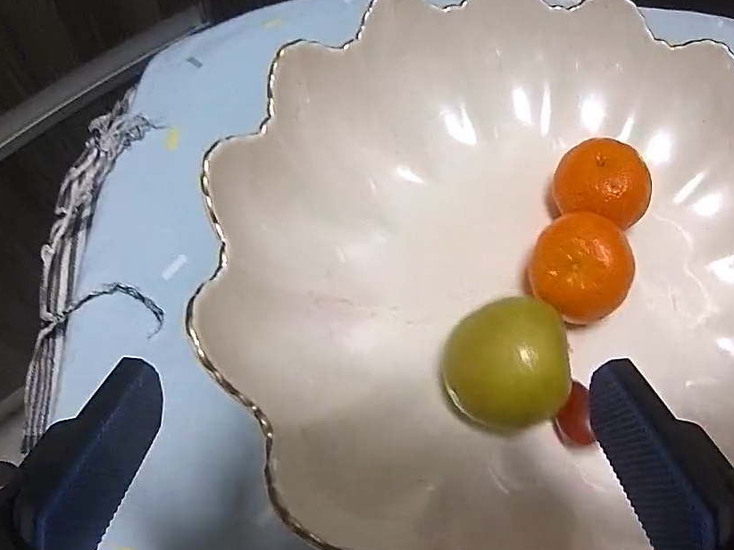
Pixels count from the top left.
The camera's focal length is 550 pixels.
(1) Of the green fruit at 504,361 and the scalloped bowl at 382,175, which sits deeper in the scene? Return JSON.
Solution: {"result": "scalloped bowl"}
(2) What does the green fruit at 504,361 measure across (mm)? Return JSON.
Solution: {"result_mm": 44}
